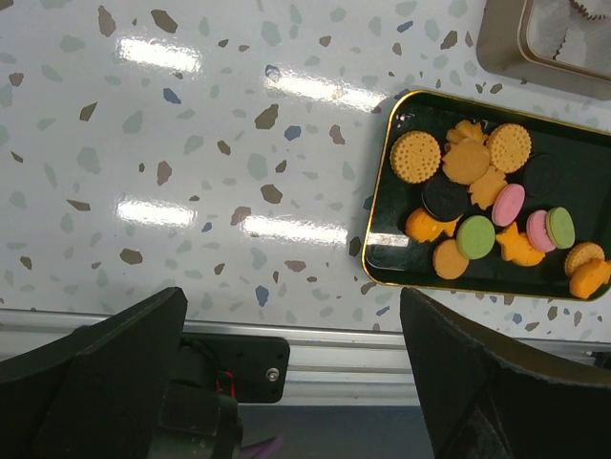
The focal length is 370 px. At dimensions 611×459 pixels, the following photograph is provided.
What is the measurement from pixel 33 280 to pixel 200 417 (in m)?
0.198

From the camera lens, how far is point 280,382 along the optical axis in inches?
15.10

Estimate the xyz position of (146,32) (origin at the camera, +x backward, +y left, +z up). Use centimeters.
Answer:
(-28.7, 12.9, 15.6)

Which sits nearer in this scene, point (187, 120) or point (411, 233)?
point (187, 120)

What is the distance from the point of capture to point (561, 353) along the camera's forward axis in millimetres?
465

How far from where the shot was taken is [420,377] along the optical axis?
0.121 m

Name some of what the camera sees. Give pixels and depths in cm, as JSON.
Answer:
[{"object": "cookies", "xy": [477, 201], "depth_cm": 36.7}]

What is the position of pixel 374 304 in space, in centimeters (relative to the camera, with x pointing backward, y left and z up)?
(-39.1, -6.6, -7.5)

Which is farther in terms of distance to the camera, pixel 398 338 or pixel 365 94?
pixel 398 338

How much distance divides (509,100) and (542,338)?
28.8cm

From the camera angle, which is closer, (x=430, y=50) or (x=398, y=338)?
(x=430, y=50)

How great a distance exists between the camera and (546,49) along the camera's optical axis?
0.341 m

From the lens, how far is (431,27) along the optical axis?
1.092ft

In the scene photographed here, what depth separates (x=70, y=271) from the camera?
0.319 meters

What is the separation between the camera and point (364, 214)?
1.192 ft

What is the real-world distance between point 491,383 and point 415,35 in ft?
1.098

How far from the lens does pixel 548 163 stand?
0.372 metres

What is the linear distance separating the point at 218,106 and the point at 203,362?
22.1 centimetres
